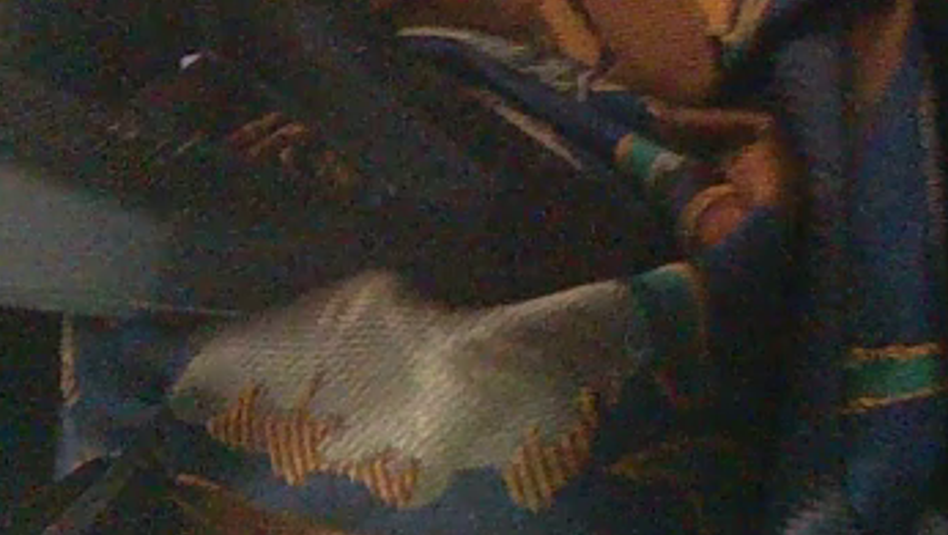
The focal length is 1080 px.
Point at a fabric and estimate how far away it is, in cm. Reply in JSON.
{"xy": [541, 533], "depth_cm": 7.9}
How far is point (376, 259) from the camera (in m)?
0.09
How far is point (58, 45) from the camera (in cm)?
11.0
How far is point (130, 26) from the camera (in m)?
0.12
